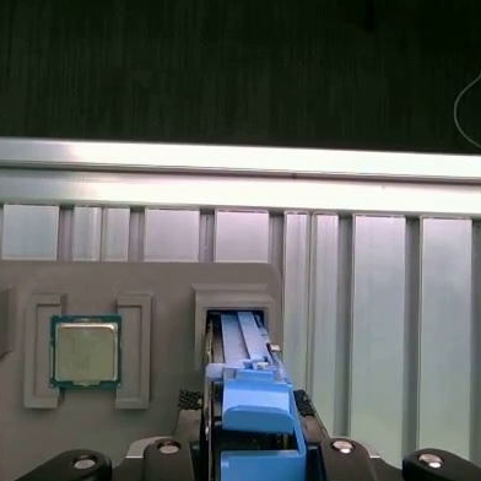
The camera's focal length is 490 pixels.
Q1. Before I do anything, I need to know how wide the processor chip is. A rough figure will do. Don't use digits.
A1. three centimetres

